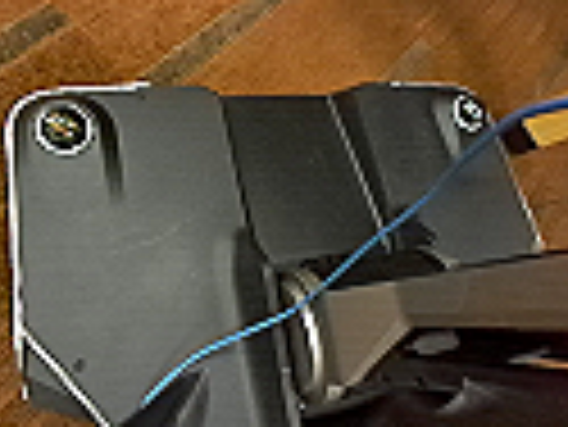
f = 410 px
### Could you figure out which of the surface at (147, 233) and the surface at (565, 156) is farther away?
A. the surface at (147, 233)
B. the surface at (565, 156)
B. the surface at (565, 156)

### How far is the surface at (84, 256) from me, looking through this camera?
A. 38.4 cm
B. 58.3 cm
A. 38.4 cm

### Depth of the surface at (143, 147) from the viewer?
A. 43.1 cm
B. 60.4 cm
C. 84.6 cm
A. 43.1 cm

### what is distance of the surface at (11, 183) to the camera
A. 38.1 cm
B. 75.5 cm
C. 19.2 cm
A. 38.1 cm

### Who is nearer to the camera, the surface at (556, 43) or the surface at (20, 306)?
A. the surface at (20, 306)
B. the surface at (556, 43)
A. the surface at (20, 306)

